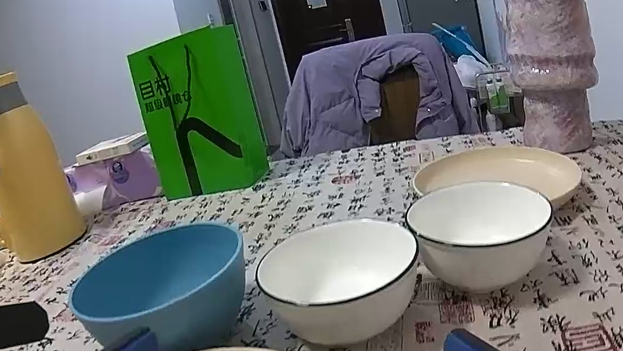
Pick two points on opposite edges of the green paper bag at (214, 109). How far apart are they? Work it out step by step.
Actual size ≈ 19.6 cm
Edges: (145, 128), (253, 99)
Size in the image = √((253 − 145)² + (128 − 99)²) = 112 px
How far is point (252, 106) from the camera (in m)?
0.76
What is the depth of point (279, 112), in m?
4.62
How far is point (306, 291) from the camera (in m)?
0.35
